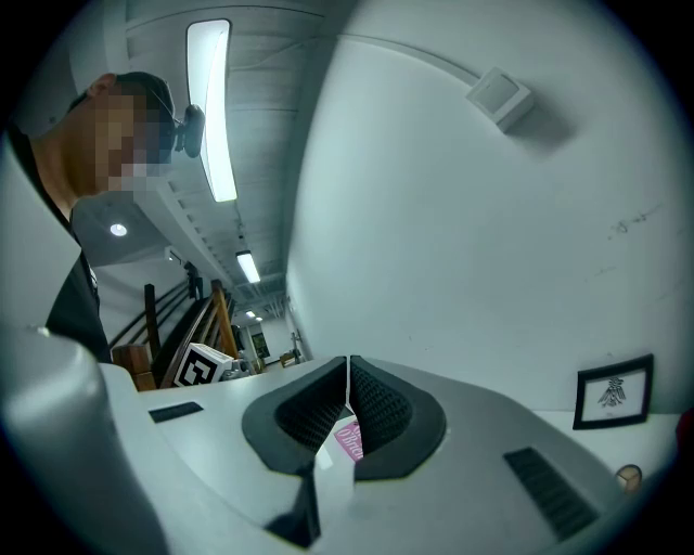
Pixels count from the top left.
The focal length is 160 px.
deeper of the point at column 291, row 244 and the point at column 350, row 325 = The point at column 291, row 244
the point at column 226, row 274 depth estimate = 2.63 metres
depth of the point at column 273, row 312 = 4.07 metres
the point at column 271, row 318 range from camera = 4.25 metres
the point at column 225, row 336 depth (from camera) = 2.14 metres
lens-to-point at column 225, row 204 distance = 1.42 metres
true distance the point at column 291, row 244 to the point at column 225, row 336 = 1.83 metres
